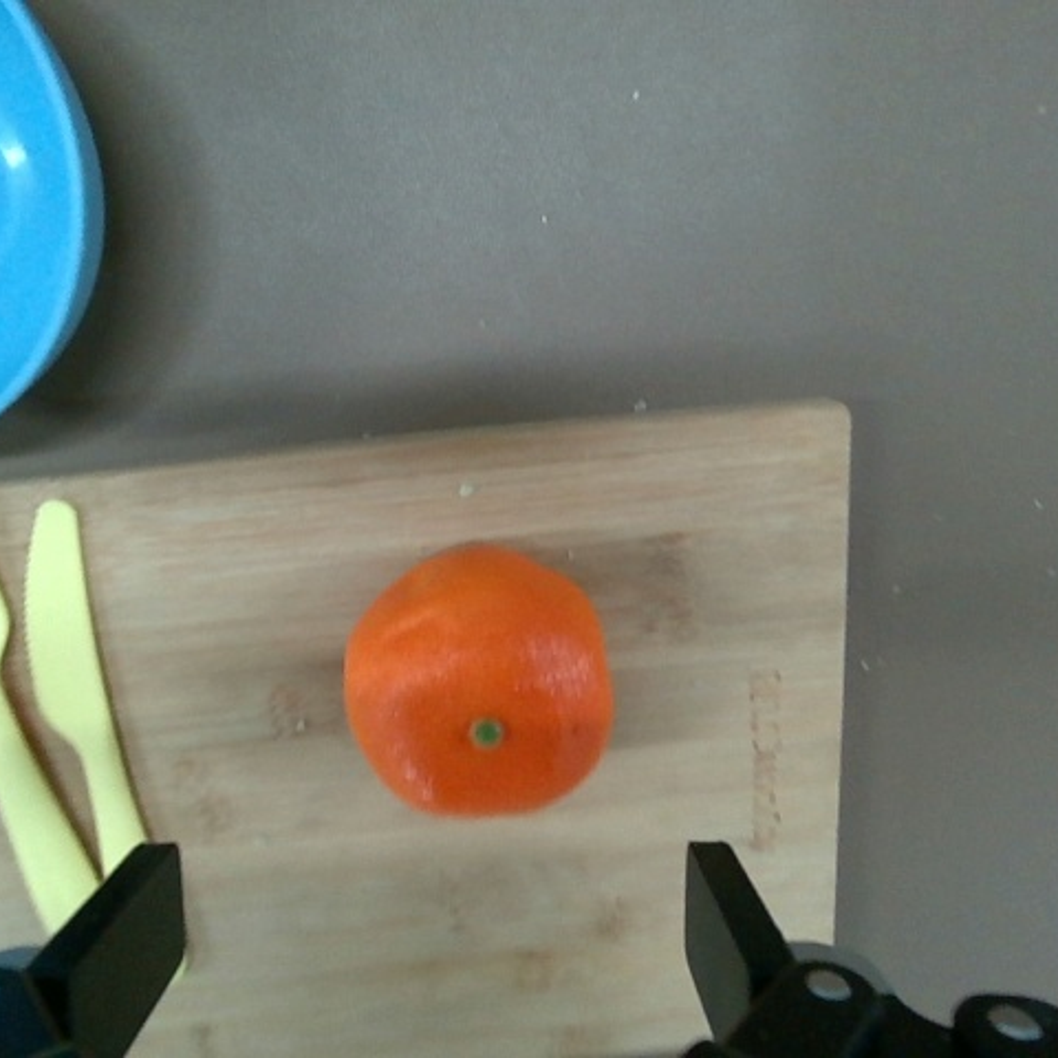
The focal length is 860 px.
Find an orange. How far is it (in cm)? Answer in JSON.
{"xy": [479, 699], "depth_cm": 21.0}
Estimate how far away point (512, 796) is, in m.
0.22
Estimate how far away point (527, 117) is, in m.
0.24
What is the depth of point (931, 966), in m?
0.33
